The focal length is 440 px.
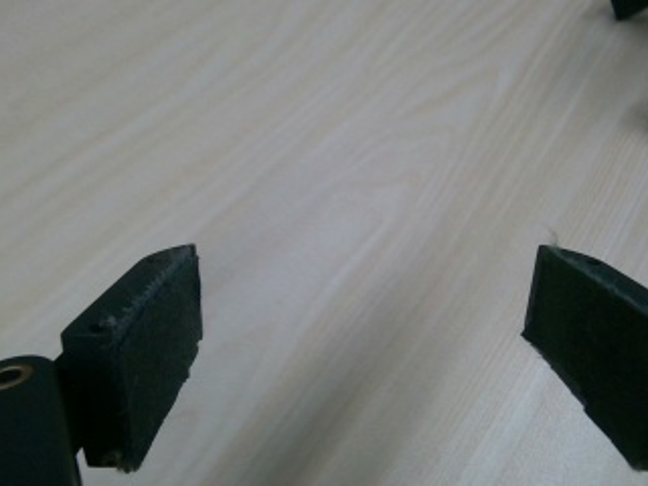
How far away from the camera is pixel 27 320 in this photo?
7.01 inches

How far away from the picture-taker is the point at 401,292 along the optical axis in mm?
189

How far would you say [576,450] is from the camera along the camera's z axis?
0.162 meters

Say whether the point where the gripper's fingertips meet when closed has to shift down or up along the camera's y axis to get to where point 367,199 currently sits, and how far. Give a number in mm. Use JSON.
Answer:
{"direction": "up", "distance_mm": 28}

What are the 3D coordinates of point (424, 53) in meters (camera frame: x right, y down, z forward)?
(0.060, -0.113, 0.262)

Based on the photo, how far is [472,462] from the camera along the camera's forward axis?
0.159m

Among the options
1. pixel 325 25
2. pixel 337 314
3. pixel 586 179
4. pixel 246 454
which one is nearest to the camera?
pixel 246 454

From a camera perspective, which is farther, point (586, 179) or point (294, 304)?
point (586, 179)

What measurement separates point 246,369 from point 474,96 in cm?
19.1

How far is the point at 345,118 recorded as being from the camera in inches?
9.27

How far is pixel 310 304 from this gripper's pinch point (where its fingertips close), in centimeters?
7.6

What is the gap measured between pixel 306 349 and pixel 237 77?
0.158 m

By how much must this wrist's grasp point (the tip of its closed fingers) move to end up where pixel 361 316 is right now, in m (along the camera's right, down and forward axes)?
(0.005, 0.023, 0.070)

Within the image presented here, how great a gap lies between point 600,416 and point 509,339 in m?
0.108

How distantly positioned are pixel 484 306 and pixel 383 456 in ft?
0.245

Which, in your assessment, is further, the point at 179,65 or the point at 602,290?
the point at 179,65

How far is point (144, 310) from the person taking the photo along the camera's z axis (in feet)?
0.237

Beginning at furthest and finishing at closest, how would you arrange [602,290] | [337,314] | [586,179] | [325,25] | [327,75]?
[325,25], [327,75], [586,179], [337,314], [602,290]

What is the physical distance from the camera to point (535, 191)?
0.217 m

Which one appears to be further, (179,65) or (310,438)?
(179,65)

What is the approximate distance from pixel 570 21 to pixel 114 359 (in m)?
0.332

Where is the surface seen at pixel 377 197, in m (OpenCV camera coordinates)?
(0.026, -0.022, 0.212)

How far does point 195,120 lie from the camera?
231 millimetres

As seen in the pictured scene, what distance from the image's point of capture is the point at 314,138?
228mm

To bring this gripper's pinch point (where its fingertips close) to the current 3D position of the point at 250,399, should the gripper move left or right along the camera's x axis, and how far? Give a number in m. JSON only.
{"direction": "left", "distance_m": 0.038}

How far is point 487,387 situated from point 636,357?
11.0 centimetres

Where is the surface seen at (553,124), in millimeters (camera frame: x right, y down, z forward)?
(126, -65, 239)
